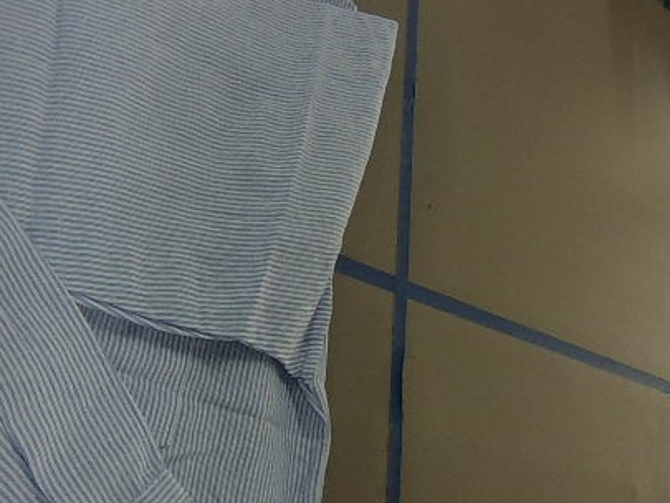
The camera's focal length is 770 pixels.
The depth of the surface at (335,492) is 362 millimeters.
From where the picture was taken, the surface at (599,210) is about 612 millimeters away.
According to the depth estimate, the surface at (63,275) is 292 millimeters from the camera.
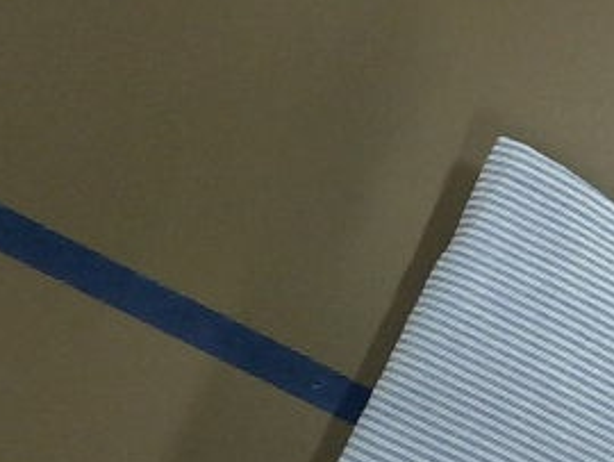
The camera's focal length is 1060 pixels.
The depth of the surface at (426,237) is 271 millimeters.
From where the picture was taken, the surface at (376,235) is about 270 millimeters away.
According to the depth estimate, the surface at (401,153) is 274 millimeters from the camera.
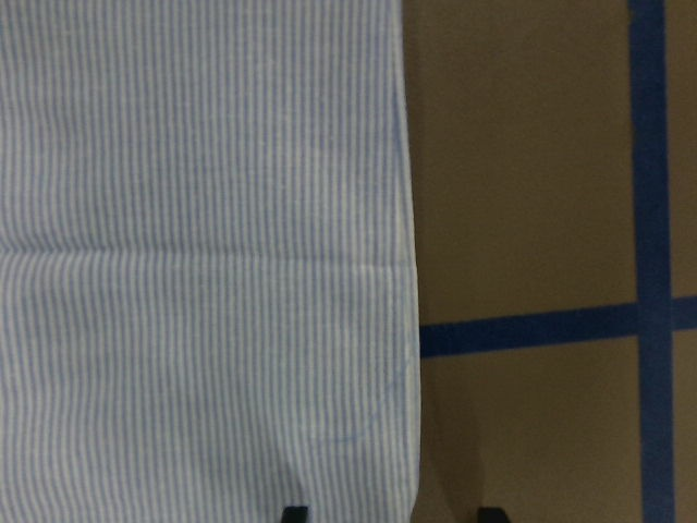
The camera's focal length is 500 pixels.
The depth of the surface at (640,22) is 136 millimeters.
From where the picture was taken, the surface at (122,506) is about 150 millimeters away.
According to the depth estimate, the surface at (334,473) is 147 millimeters from the camera.
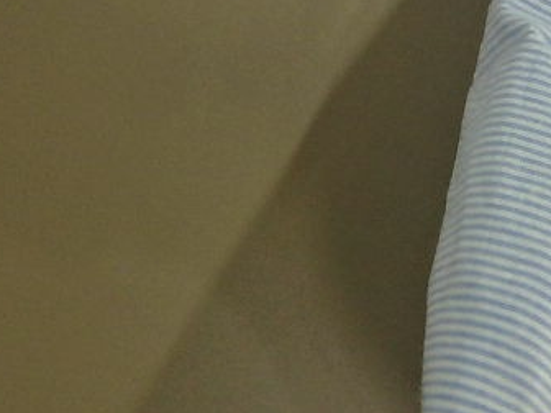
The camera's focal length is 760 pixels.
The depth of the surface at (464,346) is 171 millimeters.
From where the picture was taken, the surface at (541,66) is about 194 millimeters away.
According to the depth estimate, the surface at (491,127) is 191 millimeters from the camera.
